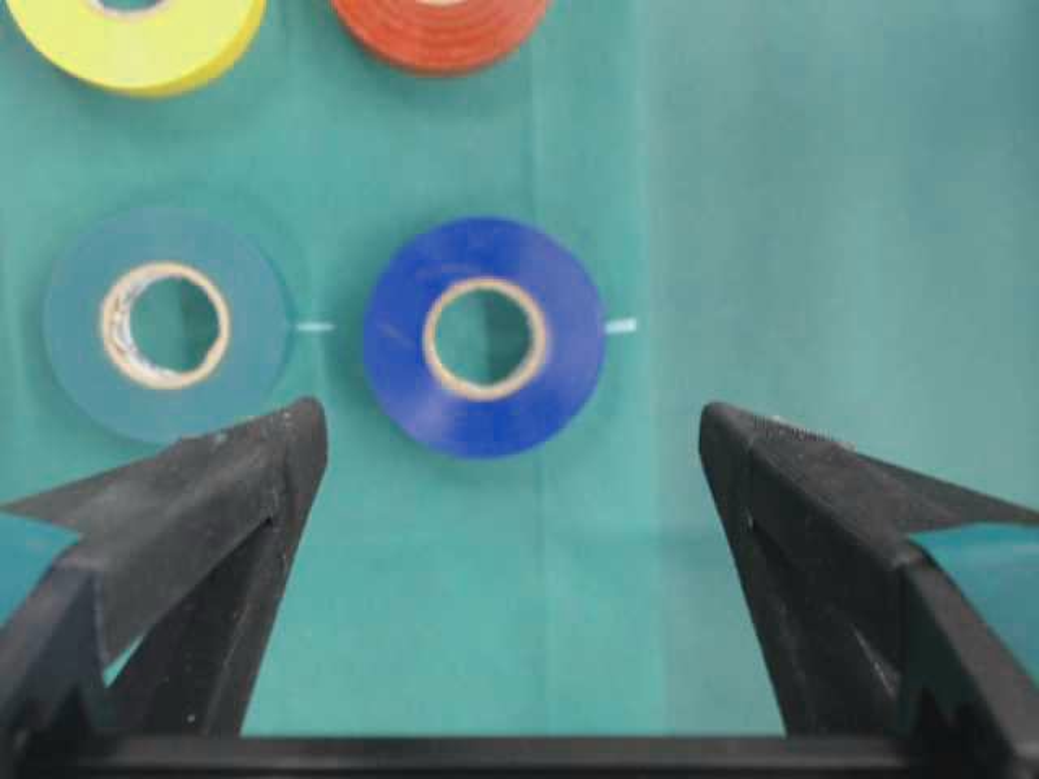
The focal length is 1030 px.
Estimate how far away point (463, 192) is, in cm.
33.8
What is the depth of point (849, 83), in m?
0.352
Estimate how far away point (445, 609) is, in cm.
34.8
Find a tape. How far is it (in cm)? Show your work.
Position in the image: (452, 414)
Edges: (364, 338), (604, 338)
Apparent size = 604 − 364 = 240 px
Actual size ≈ 7.5 cm
Depth = focal length × actual size / apparent size = 1030 × 7.5 / 240 = 32.2 cm
